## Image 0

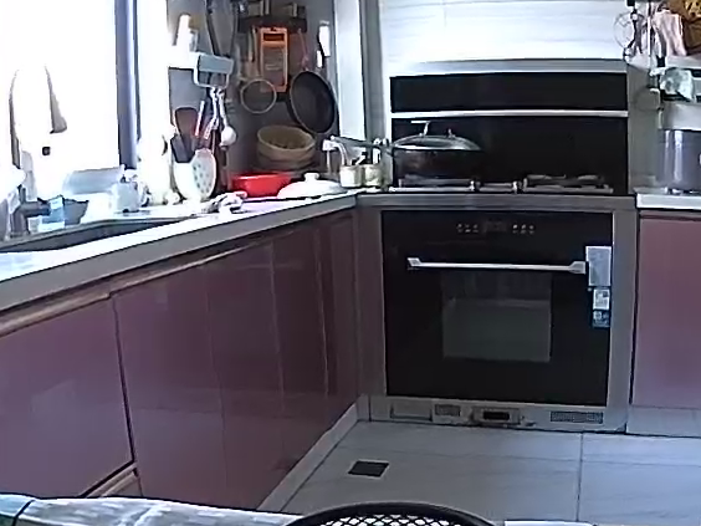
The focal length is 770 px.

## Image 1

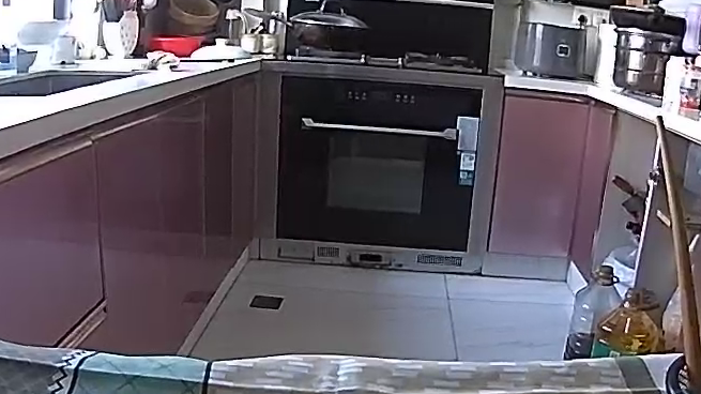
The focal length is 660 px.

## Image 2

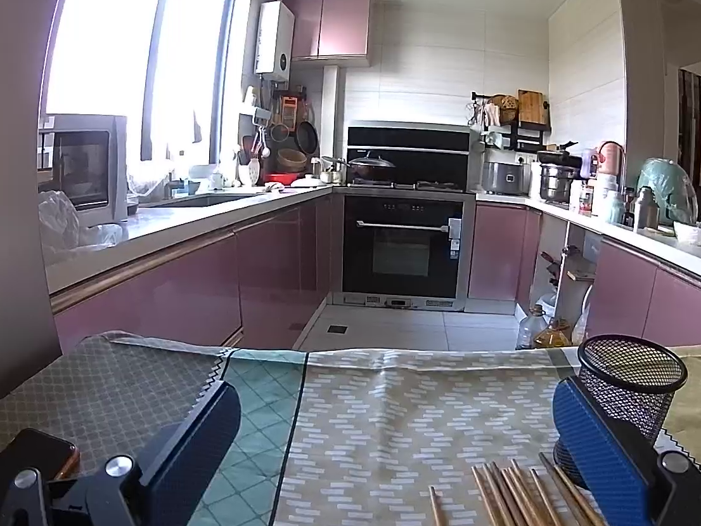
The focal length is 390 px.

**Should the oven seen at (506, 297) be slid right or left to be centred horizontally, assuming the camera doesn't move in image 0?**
Left.

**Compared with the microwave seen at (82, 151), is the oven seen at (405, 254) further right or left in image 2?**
Right.

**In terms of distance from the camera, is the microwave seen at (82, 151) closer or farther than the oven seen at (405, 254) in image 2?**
Closer.

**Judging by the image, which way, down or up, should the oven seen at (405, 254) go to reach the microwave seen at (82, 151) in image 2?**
Up.

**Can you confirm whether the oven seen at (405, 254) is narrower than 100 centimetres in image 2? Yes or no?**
Yes.

